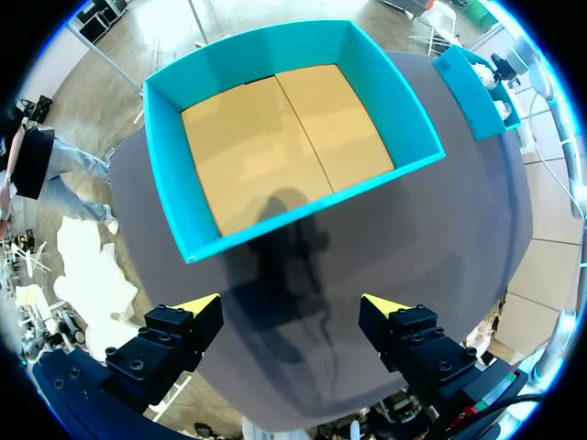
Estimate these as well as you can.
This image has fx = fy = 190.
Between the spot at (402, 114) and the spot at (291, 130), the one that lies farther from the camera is the spot at (291, 130).
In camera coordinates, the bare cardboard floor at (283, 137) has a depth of 323 mm.
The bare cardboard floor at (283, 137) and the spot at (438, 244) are 414 mm apart.
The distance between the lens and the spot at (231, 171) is 320 mm.
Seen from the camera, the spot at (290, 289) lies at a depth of 340 mm.
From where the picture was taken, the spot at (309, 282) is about 342 mm away.
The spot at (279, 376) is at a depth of 350 mm.
